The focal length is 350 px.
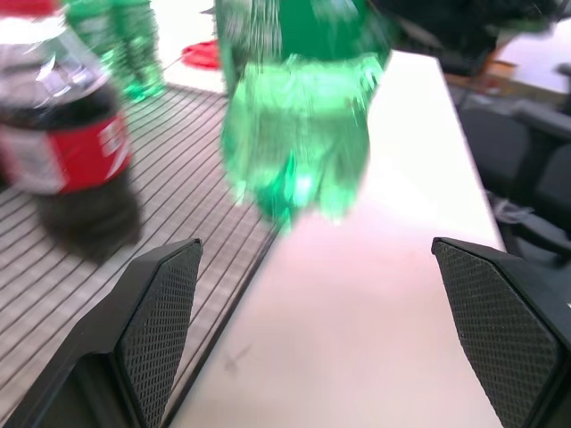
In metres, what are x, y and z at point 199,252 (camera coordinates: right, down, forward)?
(-0.025, 0.011, 0.102)

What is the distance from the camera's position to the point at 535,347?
62 mm

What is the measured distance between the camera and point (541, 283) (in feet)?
0.224

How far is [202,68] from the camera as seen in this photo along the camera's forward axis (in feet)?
1.633

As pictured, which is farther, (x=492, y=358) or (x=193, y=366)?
(x=193, y=366)

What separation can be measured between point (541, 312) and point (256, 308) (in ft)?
0.580

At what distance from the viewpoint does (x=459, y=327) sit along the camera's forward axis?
0.296 feet

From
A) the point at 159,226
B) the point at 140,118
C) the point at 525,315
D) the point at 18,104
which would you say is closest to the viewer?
the point at 525,315

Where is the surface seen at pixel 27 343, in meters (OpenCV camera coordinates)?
(-0.139, 0.070, 0.189)

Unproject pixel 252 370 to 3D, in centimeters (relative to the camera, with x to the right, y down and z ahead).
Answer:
(-1.8, 8.5, 19.3)

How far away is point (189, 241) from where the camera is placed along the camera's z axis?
9.7 cm

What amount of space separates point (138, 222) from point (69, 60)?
10.9 cm

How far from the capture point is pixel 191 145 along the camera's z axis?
0.347 m

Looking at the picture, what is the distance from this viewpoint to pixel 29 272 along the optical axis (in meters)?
0.221

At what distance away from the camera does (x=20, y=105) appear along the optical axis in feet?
0.507

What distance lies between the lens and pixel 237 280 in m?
0.236

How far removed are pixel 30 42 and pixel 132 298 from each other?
0.150 metres

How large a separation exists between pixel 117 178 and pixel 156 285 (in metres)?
0.148

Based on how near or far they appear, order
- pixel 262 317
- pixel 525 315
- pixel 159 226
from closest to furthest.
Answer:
pixel 525 315
pixel 262 317
pixel 159 226

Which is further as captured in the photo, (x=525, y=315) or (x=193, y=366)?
(x=193, y=366)

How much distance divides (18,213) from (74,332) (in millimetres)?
246

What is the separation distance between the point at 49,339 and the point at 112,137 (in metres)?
0.116

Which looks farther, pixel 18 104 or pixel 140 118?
pixel 140 118
